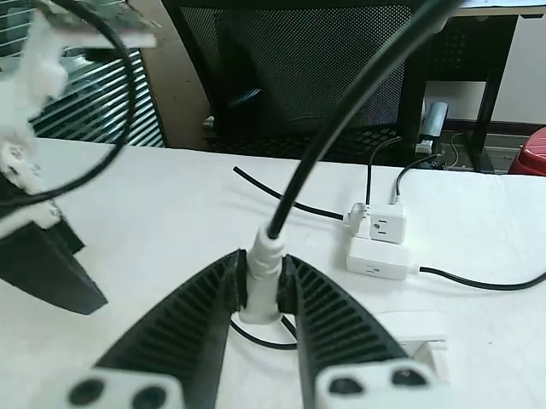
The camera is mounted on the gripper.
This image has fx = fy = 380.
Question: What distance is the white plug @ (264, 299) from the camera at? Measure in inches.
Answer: 5.2 in.

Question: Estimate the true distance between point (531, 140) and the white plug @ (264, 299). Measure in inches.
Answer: 49.7 in.

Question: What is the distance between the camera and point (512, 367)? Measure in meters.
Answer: 0.244 m.

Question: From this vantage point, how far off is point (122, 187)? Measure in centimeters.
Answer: 46.2 cm.

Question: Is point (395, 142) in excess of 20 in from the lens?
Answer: Yes.

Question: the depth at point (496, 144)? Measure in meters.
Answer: 1.979 m.

